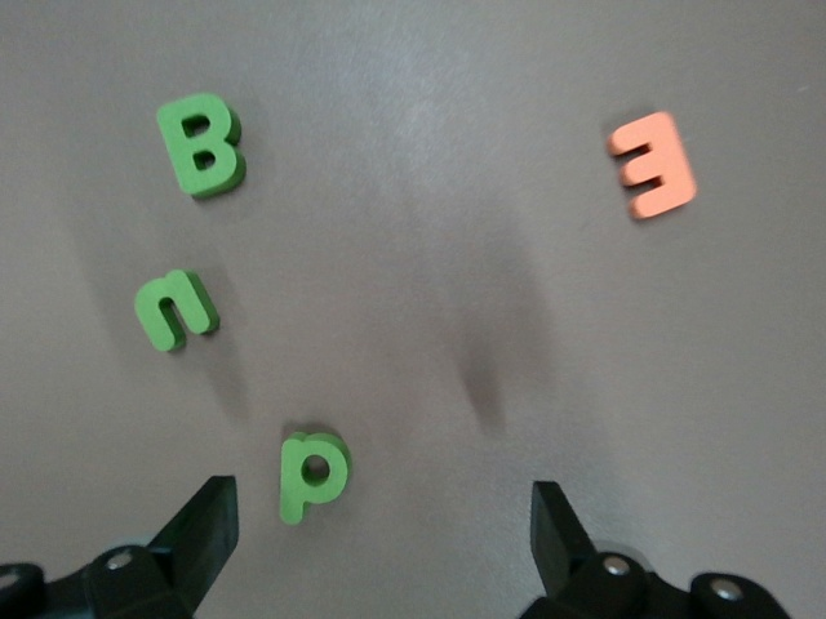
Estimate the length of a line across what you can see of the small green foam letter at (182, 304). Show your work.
Physical span ≈ 2.6 cm
Edges: (141, 325), (207, 292)
Apparent span = √((207 - 141)² + (325 - 292)²) = 74 px
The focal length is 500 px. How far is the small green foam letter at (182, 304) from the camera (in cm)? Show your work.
Depth = focal length × physical span / apparent span = 500 × 2.6 / 74 = 17.6 cm
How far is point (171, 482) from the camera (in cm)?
19.0
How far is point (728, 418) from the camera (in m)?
0.181
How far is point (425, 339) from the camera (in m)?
0.181
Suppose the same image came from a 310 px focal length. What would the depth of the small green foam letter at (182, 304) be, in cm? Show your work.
Depth = focal length × physical span / apparent span = 310 × 2.6 / 74 = 10.9 cm
